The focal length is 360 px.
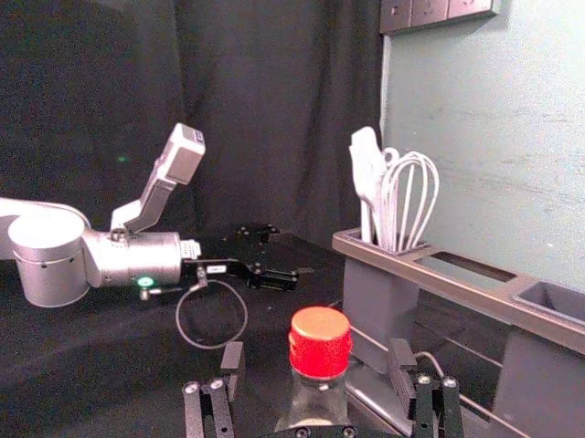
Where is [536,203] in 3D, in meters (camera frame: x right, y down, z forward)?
(0.485, -0.031, 0.709)

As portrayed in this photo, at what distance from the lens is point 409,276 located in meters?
0.280

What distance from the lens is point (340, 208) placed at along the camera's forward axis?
0.992 m

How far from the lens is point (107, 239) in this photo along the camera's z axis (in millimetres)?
357

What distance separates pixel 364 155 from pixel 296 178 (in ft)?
1.978

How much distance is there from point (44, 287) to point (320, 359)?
298 millimetres

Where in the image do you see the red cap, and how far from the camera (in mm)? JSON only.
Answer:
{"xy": [320, 342], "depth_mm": 165}

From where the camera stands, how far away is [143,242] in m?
0.370

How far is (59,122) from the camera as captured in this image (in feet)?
2.247

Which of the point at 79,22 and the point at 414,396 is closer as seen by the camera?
the point at 414,396

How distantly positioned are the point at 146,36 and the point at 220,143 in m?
0.256

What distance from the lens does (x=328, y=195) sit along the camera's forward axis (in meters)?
0.968

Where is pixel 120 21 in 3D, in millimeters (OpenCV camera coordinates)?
(-324, -375, 672)

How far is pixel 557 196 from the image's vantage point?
0.679 metres

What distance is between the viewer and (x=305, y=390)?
0.173 metres

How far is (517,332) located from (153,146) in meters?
0.727

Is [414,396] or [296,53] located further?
[296,53]

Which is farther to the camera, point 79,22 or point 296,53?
point 296,53
